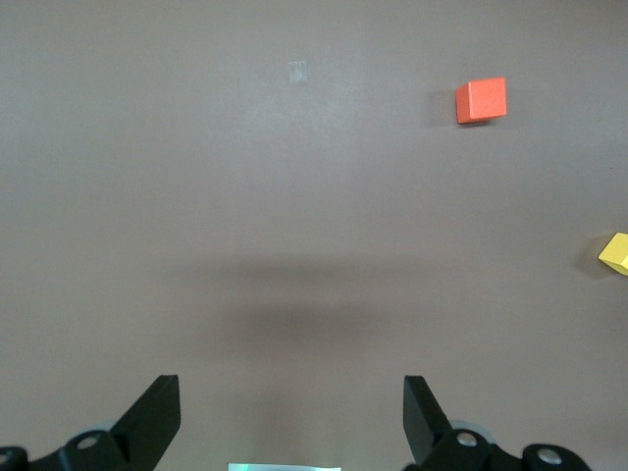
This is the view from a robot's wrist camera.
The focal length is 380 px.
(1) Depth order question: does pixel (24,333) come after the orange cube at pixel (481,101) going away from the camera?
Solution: Yep
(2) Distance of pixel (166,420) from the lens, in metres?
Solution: Approximately 0.137 m
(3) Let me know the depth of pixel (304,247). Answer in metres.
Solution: Approximately 0.588 m
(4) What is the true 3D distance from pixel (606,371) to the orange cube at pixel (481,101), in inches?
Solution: Approximately 19.6 in
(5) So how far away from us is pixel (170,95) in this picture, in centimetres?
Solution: Approximately 54.7 cm
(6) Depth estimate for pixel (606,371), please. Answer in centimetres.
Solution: Approximately 62.9 cm
